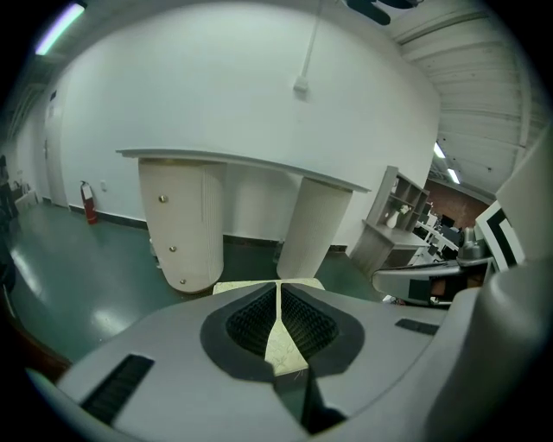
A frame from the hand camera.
**I'd like the distance from the camera to the dressing table at (199, 207). Use inches. Just the number.**
17.8

**How far away from the viewer does the point at (297, 120) sit, in inches? Just the number.**
29.9

**Given 3.9in, is the point at (214, 302) nearer the camera than that? (Y/N)**
Y

**How far apart, point to point, are the dressing table at (199, 207) and the point at (212, 122), in inches? Just the number.**
25.5

**What's the camera depth reading for the point at (190, 175), in inches? Just the number.**
14.8

**Where along the depth axis is the point at (174, 150), counting from the camera, in inches? Just the number.**
10.5

**Check: the point at (372, 176) nearer than 20in to camera? (Y/N)**
N

**What's the camera's distance to the point at (212, 122), in inches? Just the number.**
26.8

